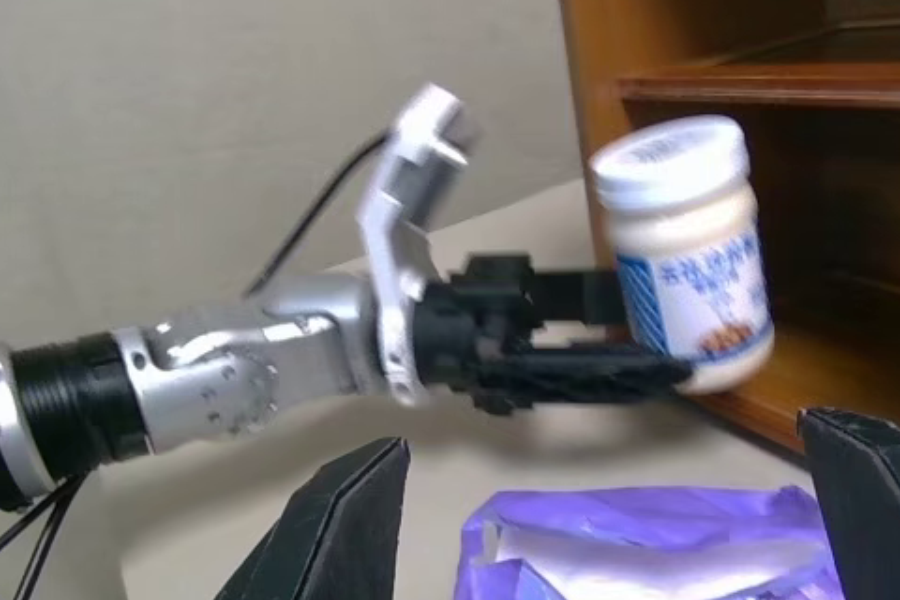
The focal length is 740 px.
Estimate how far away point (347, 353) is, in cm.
32.0
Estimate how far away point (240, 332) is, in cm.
30.4
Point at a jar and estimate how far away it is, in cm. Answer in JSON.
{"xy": [672, 180], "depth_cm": 26.8}
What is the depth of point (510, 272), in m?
0.330
